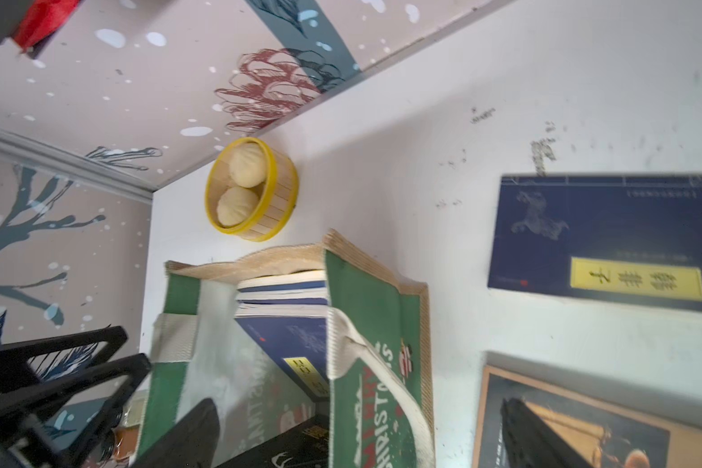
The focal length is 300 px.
* **end effector to the navy book at <612, 238> axial:** 20.9cm.
* **TCP to the yellow label at <609, 275> along tool axis:** 18.4cm.
* **the handle distance (gripper tips):** 10.2cm.
* **the navy book at <612, 238> L/R of the gripper:** Right.
* **L/R offset from the fingertips to the canvas bag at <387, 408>:** Right by 2.4cm.
* **the canvas bag distance along gripper axis:** 12.4cm.
* **the yellow label at <609, 275> left-right relation to gripper:** Right.
